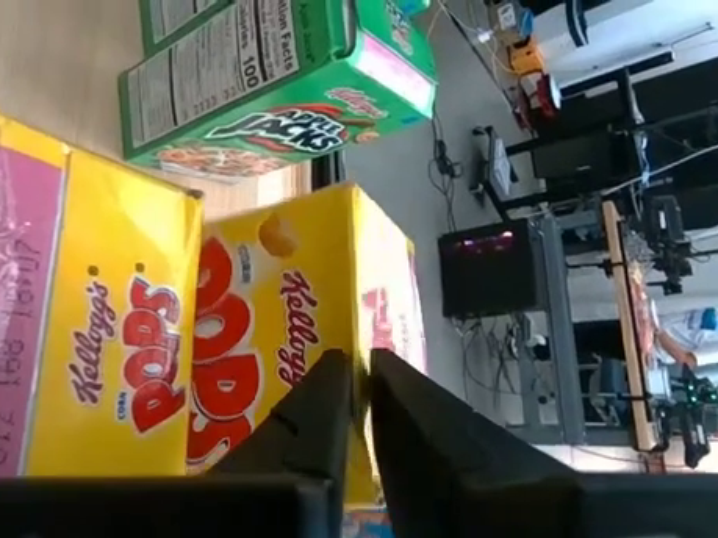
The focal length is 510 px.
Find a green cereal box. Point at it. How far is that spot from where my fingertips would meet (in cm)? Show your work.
Where the fingertips would meet: pixel (365, 366), depth ≈ 10.9 cm
Green cereal box: pixel (296, 77), depth ≈ 17.2 cm
Forward = object depth - fingertip depth = 17.2 - 10.9 = 6.3 cm
Right of the fingertips ≈ -1.7 cm
Down from the fingertips ≈ -8.7 cm
Total distance = √(forward² + right² + down²) = √(6.3² + (-1.7)² + (-8.7)²) = 10.9 cm
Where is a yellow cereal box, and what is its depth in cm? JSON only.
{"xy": [0, 280], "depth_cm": 7.3}
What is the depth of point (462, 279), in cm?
280.9
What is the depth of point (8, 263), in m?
0.074
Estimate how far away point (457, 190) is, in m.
3.245
